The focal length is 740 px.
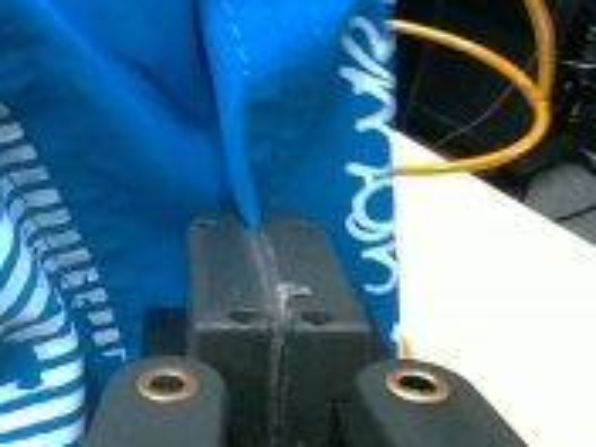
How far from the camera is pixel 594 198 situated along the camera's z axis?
1.921m

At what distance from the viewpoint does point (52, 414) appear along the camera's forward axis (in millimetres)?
110

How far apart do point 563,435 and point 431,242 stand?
17.8 centimetres

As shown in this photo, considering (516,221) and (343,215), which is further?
(516,221)

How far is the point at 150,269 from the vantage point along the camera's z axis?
0.122 m

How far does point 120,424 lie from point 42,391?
5.1 cm

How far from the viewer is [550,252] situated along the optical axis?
23.05 inches

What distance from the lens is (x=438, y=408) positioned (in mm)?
71

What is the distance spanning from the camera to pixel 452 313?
1.661ft

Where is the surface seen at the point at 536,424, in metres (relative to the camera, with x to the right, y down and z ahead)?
(0.131, 0.113, 0.436)

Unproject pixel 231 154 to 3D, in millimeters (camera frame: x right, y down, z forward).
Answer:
(-10, -10, 107)

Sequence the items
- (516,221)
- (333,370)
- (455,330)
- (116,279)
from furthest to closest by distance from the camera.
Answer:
(516,221) → (455,330) → (116,279) → (333,370)

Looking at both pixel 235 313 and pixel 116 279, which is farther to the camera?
pixel 116 279

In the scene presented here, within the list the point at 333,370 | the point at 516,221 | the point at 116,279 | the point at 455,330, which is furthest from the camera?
the point at 516,221

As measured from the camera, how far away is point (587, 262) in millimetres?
582

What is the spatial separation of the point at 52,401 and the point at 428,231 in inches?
19.30

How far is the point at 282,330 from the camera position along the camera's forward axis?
8.1 cm

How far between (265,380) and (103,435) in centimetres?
2.4

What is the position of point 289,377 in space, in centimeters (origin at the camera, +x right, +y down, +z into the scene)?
(-0.1, 1.7, 8.2)

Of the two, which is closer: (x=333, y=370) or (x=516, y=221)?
(x=333, y=370)

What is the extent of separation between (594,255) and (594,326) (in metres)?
0.089

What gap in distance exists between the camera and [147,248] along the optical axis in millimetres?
118

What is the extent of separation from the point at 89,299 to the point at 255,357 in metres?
0.046
